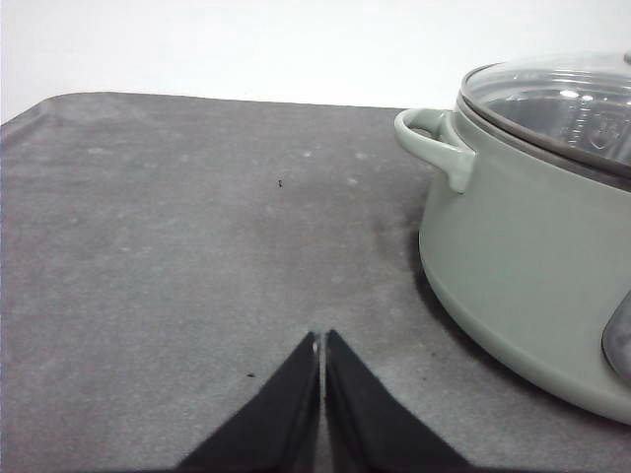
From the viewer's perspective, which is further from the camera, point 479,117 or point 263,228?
point 263,228

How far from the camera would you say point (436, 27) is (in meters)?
0.671

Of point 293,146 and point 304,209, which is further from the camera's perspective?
point 293,146

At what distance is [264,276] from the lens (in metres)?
0.338

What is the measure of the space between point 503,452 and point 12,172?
0.494 m

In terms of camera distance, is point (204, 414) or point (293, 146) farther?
point (293, 146)

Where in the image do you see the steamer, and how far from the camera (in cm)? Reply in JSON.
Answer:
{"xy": [522, 266], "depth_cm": 22.1}

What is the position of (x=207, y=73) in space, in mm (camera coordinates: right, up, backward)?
(-184, 248, -686)

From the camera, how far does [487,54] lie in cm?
69.8

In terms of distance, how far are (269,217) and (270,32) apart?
0.378m

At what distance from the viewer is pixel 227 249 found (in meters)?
0.364

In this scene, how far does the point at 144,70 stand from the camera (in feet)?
2.216

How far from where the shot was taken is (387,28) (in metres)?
0.668

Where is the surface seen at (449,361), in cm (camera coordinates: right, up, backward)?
(7.5, -7.7, -27.7)

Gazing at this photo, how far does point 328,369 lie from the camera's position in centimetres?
9.7

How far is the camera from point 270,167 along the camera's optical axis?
0.506 metres

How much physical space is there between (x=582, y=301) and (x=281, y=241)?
0.234m

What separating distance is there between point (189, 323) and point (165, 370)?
0.125 ft
